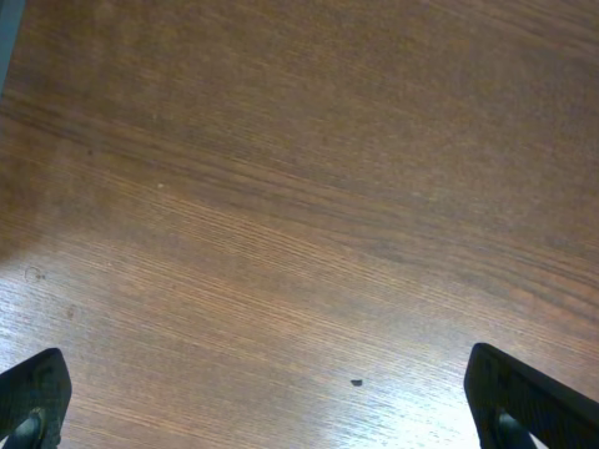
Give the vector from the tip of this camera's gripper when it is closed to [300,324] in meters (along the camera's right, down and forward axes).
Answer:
(0.008, 0.037, 0.194)

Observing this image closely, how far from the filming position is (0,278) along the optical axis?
0.265 m

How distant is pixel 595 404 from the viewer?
0.069 metres

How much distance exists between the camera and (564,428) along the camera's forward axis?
0.068m

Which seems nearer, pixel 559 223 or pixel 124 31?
pixel 124 31

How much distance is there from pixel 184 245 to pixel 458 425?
0.795ft

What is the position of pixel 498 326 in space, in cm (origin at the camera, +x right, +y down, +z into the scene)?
(14.4, 7.4, 30.4)

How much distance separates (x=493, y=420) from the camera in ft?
0.288

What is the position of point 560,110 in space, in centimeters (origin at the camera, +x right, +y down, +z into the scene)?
(18.0, -7.9, 29.2)

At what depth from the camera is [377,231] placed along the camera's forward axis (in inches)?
11.33

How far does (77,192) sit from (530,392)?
275 mm

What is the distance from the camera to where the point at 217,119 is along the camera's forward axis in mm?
270

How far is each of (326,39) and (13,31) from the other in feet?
0.666

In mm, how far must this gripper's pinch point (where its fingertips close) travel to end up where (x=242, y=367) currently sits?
208

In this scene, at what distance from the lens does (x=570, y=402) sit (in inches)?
2.74

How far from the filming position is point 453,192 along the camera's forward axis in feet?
0.953

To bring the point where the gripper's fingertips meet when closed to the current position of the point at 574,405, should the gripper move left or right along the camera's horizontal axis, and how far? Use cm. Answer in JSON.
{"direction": "right", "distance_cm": 5.2}

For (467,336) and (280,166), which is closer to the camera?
(280,166)

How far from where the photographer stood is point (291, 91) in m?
0.273

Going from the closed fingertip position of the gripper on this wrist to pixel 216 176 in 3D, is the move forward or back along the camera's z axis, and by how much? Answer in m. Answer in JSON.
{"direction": "forward", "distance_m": 0.178}

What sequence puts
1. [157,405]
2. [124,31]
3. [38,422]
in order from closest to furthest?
[38,422]
[124,31]
[157,405]

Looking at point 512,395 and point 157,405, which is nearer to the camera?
point 512,395

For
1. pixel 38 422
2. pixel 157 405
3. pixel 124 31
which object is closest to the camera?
pixel 38 422

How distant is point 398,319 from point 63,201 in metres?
0.249

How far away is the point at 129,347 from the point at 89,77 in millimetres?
187

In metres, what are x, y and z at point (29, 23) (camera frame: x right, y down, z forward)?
(-0.177, -0.133, 0.251)

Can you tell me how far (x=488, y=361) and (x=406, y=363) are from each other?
22.5 centimetres
